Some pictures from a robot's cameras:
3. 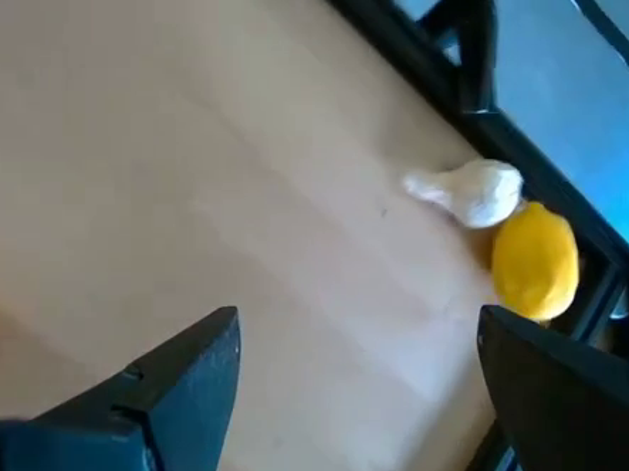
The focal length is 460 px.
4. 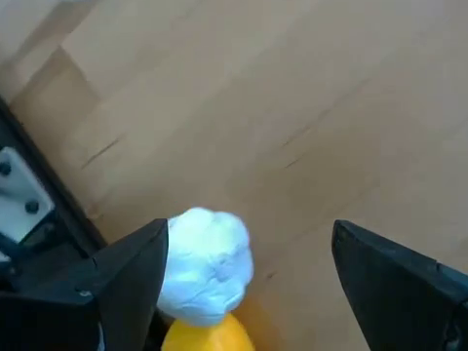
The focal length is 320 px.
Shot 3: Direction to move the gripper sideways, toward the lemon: right.
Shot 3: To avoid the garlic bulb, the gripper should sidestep left.
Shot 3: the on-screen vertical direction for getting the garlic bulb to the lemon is down
